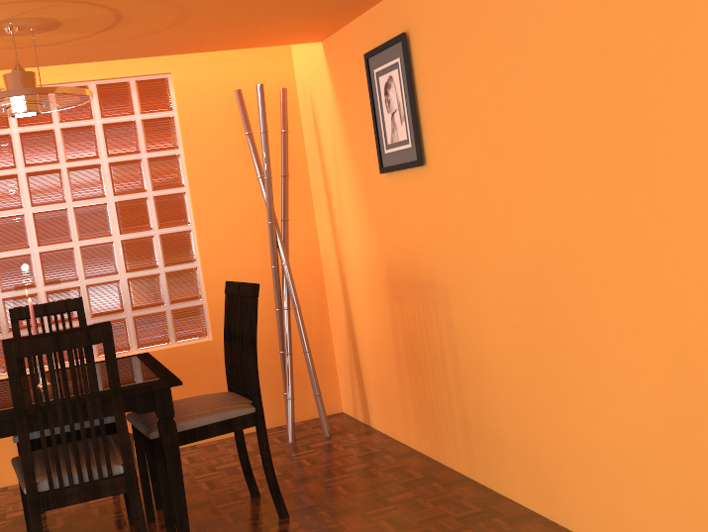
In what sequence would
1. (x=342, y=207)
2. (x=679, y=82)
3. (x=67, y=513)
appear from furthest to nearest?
(x=342, y=207)
(x=67, y=513)
(x=679, y=82)

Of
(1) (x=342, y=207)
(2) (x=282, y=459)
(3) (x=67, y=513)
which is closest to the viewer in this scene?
(3) (x=67, y=513)

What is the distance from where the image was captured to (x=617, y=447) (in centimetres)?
230

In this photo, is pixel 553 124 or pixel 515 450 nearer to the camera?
pixel 553 124

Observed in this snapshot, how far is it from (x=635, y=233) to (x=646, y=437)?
0.50 metres

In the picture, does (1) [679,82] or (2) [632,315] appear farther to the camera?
(2) [632,315]

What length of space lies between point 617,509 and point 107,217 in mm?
2530

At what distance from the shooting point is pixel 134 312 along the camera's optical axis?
155 inches

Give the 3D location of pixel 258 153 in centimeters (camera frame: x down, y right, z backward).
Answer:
(-53, -45, -413)

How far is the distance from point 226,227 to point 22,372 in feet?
3.94

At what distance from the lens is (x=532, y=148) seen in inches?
96.0

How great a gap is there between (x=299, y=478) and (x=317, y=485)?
0.13 metres

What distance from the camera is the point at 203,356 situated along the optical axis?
13.3ft

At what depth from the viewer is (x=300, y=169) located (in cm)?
421

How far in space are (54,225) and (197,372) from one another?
0.93 m

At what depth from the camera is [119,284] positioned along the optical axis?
392 centimetres

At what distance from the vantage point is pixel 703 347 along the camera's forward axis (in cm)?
195

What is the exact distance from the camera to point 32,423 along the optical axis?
8.12ft

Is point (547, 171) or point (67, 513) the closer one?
point (547, 171)

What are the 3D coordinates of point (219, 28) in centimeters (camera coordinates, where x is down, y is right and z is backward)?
(-87, -49, -319)

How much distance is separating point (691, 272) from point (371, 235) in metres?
1.79

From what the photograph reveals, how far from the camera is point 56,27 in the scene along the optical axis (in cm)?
279

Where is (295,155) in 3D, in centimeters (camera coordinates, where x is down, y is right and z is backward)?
(-53, -28, -420)
